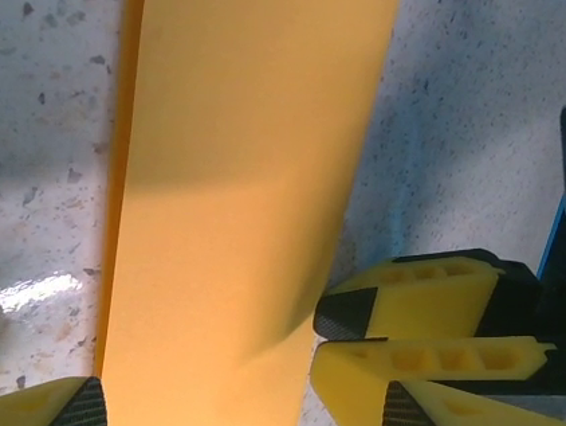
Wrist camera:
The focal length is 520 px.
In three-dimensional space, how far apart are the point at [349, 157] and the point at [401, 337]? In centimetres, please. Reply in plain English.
About 6.9 centimetres.

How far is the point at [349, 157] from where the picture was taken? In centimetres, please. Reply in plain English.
About 17.7 centimetres from the camera.

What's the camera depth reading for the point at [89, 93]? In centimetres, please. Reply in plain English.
It's roughly 9.3 centimetres from the lens.

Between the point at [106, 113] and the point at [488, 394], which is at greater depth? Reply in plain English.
Looks like the point at [488, 394].

